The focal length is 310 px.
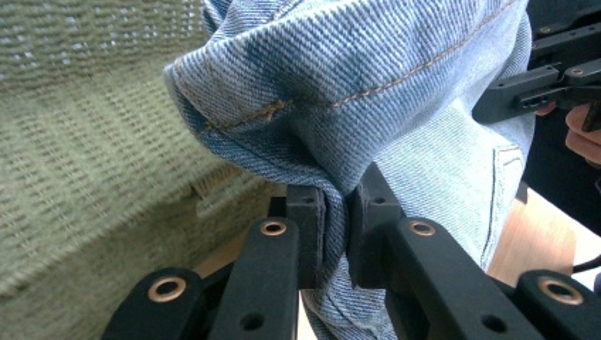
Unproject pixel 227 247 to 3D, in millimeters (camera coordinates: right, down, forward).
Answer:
(-68, 72, 287)

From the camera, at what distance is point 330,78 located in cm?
7.2

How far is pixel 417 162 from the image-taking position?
0.424 feet

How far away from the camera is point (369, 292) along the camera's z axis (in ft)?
0.330

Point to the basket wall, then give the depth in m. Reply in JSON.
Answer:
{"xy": [78, 170], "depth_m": 0.283}

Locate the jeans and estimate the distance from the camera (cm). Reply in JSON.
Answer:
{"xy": [369, 85], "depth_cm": 7.4}

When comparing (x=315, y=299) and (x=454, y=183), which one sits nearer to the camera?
(x=315, y=299)

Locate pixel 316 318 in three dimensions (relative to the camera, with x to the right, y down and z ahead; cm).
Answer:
(0.5, 4.7, 9.8)

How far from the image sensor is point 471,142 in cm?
16.2

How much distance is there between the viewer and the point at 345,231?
0.092 meters

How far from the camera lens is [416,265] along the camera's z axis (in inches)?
2.47

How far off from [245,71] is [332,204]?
0.044 meters

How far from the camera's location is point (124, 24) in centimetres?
34.3

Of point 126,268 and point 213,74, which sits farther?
point 126,268

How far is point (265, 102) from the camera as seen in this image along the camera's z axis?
0.079 metres

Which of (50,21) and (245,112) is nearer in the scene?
(245,112)

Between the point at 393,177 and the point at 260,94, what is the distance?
0.065 metres

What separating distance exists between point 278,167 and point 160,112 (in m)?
0.310

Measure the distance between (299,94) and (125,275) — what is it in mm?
244
